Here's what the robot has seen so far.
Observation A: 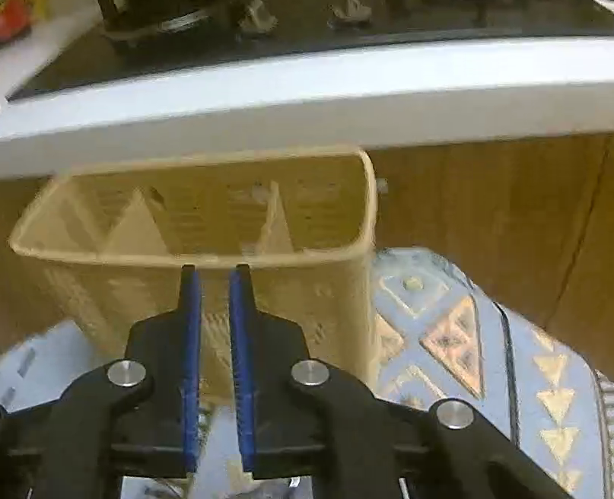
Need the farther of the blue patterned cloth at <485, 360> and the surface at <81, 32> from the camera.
The surface at <81, 32>
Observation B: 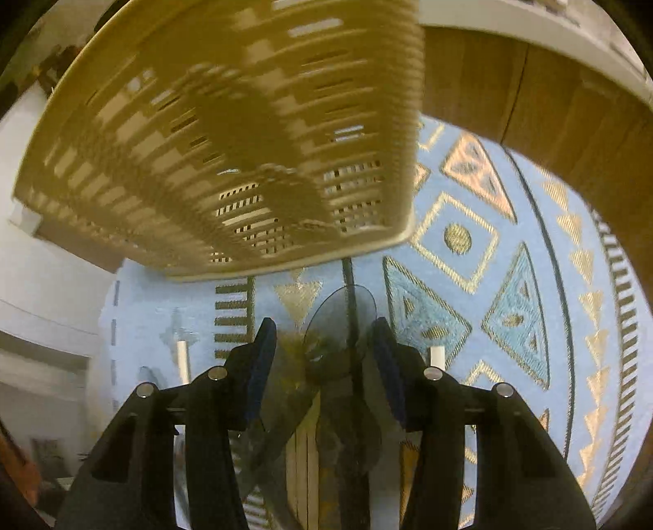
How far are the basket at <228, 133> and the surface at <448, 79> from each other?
Approx. 12.0 inches
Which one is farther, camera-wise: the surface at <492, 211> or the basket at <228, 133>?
The surface at <492, 211>
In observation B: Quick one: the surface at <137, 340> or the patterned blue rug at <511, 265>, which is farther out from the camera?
The surface at <137, 340>
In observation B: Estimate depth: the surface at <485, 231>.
Approx. 5.1 inches
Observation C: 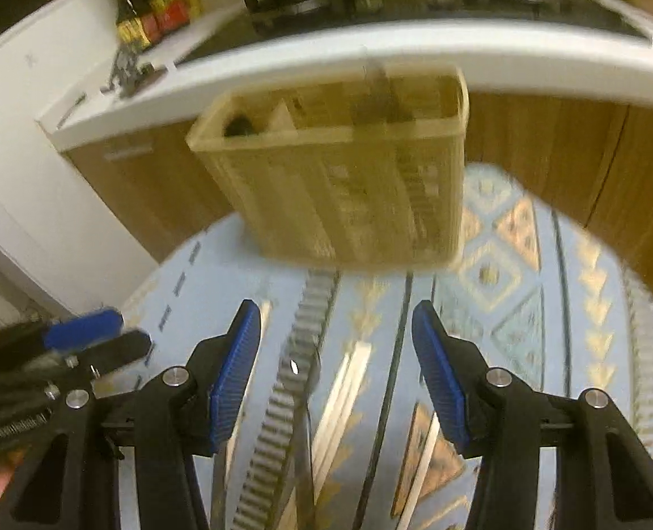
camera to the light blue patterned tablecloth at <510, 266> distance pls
Approx. 10.4 inches
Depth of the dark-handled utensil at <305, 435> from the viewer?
Approx. 9.4 inches
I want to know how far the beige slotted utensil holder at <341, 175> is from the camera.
Approx. 8.2 inches
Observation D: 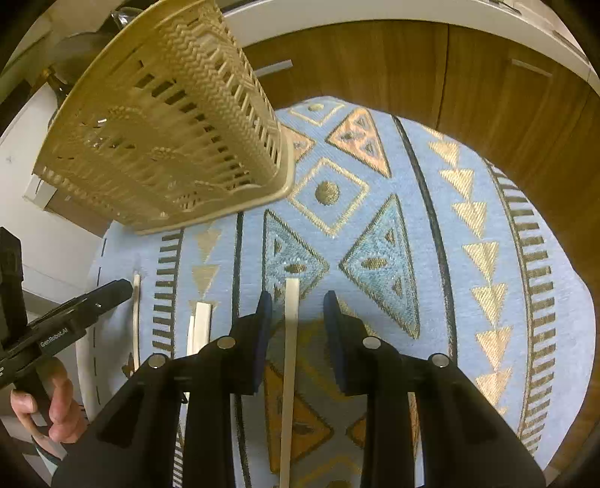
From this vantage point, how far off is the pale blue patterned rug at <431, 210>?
Approx. 5.0 inches
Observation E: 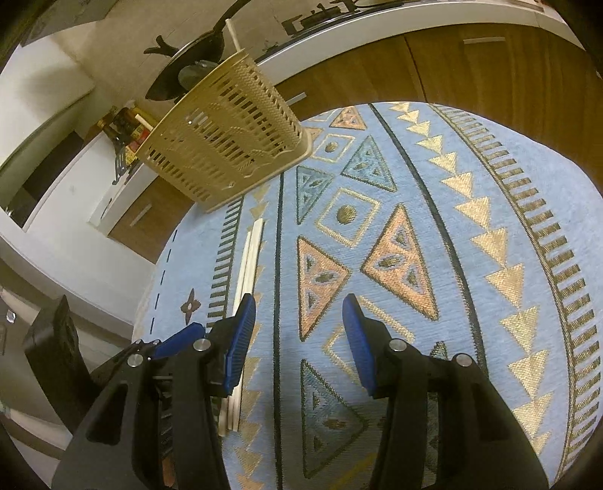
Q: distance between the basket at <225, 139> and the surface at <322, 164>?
Approx. 4.4 inches
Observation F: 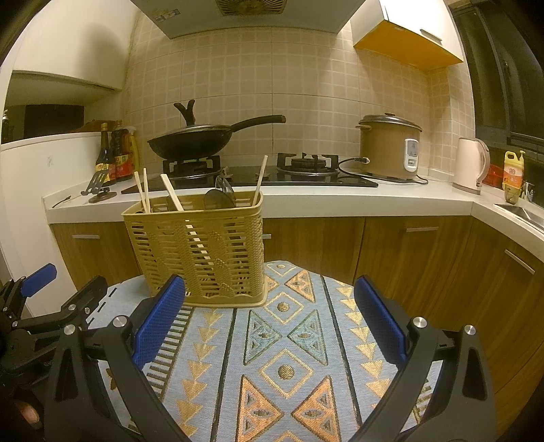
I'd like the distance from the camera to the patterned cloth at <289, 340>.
Approx. 8.6 inches
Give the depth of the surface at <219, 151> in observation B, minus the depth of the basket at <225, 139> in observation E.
-6.4 inches
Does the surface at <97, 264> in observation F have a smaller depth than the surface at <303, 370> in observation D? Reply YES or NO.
NO
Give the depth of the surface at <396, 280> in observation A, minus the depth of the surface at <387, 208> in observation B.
9.6 inches
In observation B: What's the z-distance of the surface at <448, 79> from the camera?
Approx. 8.6 inches
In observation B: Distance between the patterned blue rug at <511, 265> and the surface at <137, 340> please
Approx. 11.2 inches
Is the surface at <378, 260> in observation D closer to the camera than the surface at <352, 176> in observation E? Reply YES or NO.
YES
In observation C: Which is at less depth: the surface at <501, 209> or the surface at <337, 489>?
The surface at <337, 489>
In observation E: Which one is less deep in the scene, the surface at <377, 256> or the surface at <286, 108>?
The surface at <377, 256>
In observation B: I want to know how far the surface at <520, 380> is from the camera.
Approx. 3.8 inches
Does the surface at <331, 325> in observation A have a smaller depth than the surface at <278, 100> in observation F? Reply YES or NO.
YES
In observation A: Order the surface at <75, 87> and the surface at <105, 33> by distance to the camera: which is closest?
The surface at <75, 87>
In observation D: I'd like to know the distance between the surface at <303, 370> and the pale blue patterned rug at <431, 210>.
Approx. 4.9 inches
